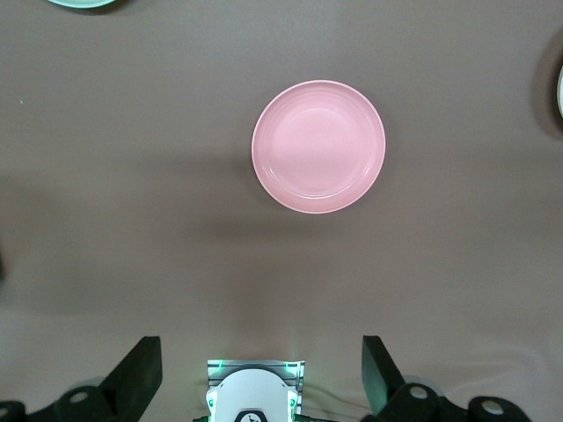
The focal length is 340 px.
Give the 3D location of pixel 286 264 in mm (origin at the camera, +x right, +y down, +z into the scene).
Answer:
(4, 87, 599)

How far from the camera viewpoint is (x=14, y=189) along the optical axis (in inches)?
20.66

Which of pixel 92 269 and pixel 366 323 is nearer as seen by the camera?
pixel 92 269

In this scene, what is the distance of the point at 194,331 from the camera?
0.642 m

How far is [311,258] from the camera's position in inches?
23.52

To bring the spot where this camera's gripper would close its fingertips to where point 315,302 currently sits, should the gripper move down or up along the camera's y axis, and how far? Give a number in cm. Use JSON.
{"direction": "down", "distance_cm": 10.1}

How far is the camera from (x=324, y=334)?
2.167 ft

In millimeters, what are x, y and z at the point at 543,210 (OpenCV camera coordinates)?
(450, -7, 587)

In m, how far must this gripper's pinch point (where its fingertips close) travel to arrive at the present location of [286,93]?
0.389

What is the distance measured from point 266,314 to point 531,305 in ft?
1.707

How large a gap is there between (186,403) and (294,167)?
550 mm

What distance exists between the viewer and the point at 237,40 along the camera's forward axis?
1.530 ft

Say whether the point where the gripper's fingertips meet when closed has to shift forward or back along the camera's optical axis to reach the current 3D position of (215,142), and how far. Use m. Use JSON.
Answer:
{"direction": "forward", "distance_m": 0.352}

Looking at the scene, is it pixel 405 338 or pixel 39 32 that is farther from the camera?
pixel 405 338

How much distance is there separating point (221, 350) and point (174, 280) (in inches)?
6.91

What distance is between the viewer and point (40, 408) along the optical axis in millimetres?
695

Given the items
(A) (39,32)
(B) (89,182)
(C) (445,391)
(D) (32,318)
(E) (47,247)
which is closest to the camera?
(A) (39,32)

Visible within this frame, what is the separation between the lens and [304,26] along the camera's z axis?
0.464 m

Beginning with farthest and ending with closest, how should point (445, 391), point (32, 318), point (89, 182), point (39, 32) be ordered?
point (445, 391), point (32, 318), point (89, 182), point (39, 32)

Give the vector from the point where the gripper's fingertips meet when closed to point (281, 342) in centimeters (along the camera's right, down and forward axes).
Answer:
(0.4, 18.6, 49.8)

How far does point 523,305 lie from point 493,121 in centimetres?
37.8

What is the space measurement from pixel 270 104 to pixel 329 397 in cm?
61.2

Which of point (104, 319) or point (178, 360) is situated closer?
point (104, 319)

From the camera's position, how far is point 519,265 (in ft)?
2.056

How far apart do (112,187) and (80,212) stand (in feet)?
0.231

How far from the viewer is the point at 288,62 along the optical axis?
0.480 m

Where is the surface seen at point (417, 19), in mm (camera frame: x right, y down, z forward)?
(184, -270, 468)
